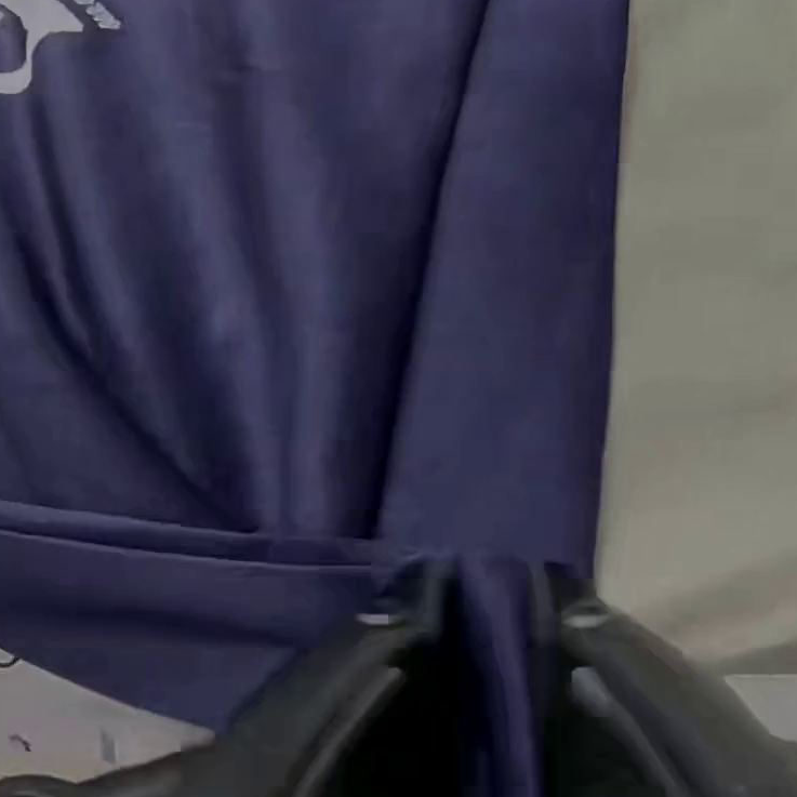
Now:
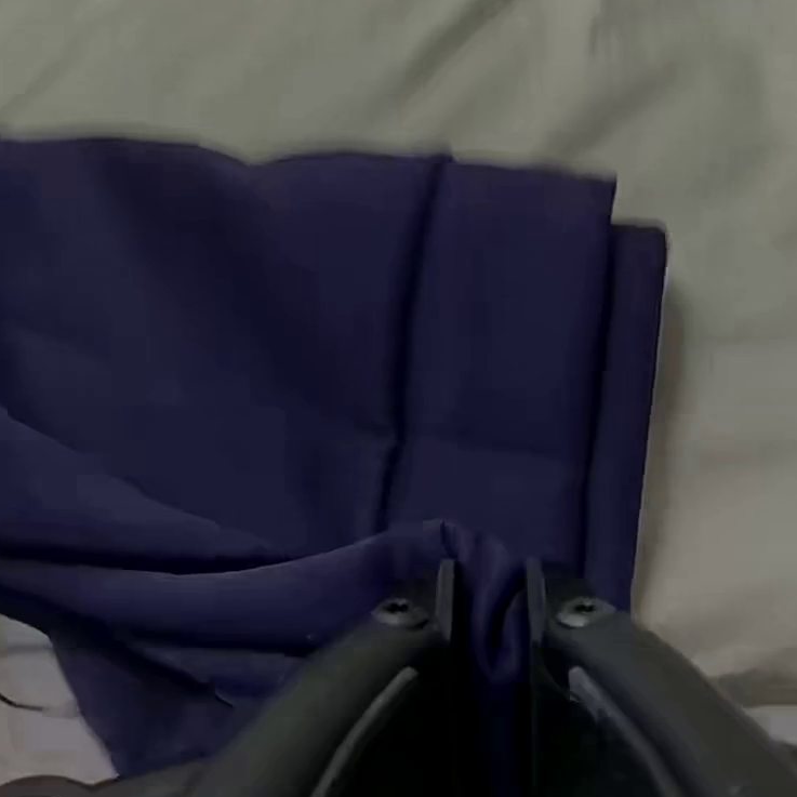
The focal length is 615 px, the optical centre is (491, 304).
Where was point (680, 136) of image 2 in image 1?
[698, 70]
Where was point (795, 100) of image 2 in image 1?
out of view
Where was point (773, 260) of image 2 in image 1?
[796, 203]
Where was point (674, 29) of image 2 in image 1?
out of view
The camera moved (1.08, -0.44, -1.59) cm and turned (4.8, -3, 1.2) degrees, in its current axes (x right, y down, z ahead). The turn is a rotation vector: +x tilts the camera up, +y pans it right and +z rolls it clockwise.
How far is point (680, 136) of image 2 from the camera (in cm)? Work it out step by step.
Same point in image 1: (698, 70)
Lens distortion: too large to triangulate
Depth ≈ 21.1 cm
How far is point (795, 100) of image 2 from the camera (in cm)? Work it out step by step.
Same point in image 1: out of view, so can't triangulate
Depth ≈ 21.5 cm
